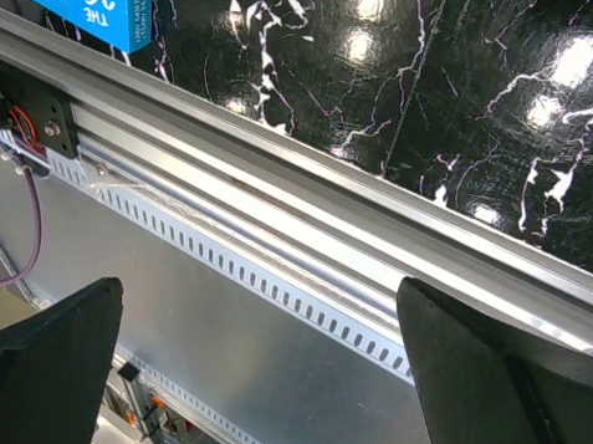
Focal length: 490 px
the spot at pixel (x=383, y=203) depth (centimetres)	29
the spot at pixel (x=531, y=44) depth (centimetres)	20
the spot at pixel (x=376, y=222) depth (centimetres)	30
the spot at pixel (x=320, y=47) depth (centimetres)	25
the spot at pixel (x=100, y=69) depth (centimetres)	35
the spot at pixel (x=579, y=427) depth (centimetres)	7
